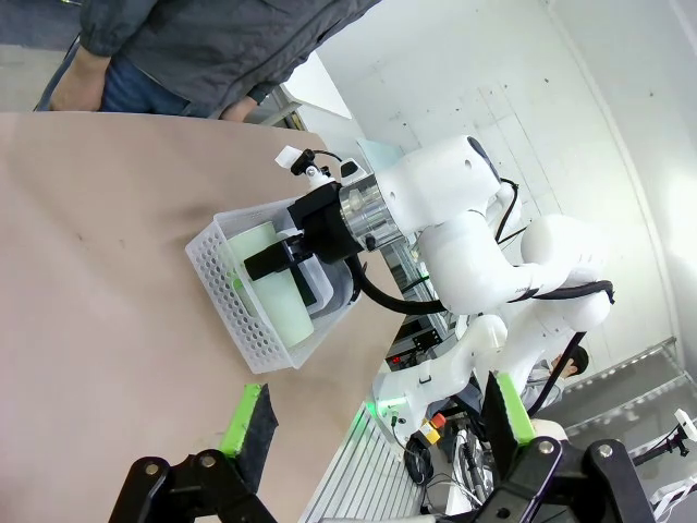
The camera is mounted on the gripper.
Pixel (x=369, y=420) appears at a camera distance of 95.8 cm.
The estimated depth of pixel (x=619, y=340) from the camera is 281.9 cm.
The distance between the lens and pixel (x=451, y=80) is 275.3 cm.
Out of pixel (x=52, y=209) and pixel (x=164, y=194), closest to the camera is pixel (x=52, y=209).
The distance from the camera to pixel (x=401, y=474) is 97.3 cm.
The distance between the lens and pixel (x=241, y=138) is 72.0 cm.
